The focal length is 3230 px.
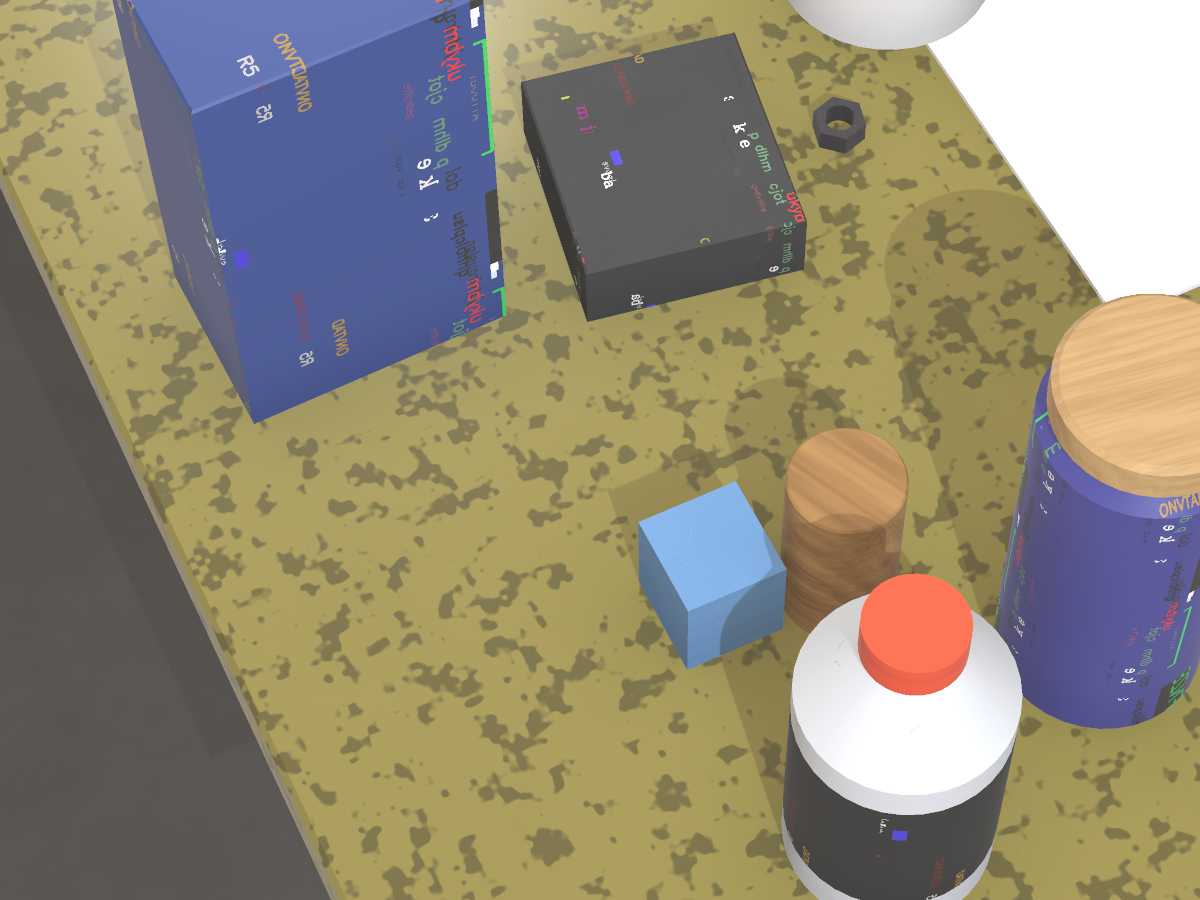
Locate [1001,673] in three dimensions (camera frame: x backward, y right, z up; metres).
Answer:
(-0.884, 0.110, -0.061)

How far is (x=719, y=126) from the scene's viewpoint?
3.505 feet

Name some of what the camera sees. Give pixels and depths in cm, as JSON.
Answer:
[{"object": "cylinder", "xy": [840, 521], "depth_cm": 94.5}, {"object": "box", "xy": [663, 176], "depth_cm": 105.8}]

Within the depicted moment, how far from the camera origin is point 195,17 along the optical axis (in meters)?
0.921

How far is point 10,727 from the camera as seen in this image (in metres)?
2.009

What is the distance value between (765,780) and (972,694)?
0.122 meters

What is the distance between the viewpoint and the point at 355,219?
981 millimetres

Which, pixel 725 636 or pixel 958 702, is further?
pixel 725 636

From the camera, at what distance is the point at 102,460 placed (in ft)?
6.919

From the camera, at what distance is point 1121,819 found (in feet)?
3.177

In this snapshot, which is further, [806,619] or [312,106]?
[806,619]

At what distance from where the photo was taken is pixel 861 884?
0.931m

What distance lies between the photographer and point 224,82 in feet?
2.981

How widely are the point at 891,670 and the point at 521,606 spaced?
187 mm

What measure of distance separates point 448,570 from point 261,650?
64 millimetres

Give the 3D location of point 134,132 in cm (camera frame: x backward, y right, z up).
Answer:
(-110.7, -16.0, 10.9)

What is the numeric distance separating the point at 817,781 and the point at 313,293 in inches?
9.09
